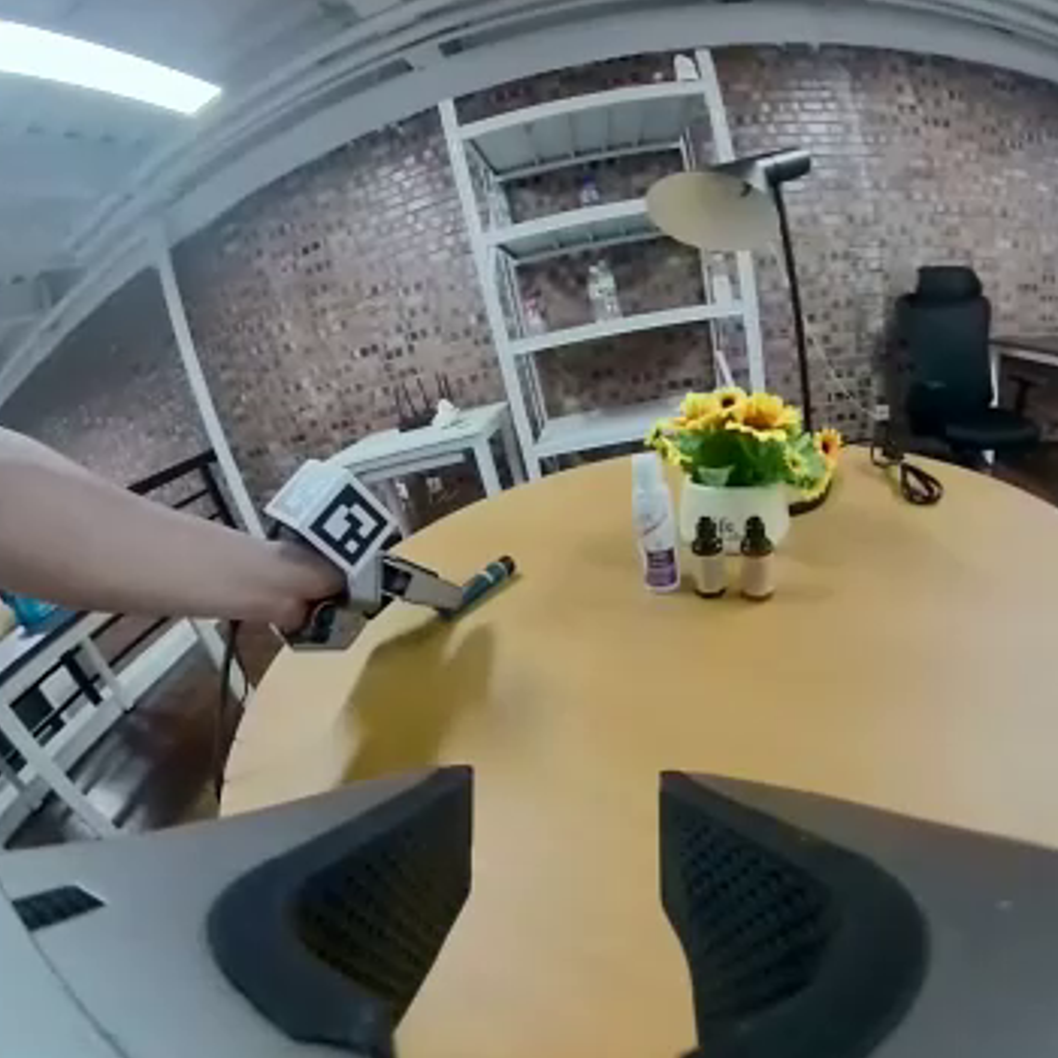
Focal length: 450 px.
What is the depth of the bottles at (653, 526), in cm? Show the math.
Physical span ≈ 14.1 cm
Endpoints: (639, 453), (666, 590)
Apparent span = √((666 − 639)² + (590 − 453)²) = 140 px
Distance from the camera = focal length × physical span ÷ apparent span = 450 × 14.1 ÷ 140 = 45.3 cm
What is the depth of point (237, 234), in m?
2.075
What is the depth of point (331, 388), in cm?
250.0
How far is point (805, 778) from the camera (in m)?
0.246
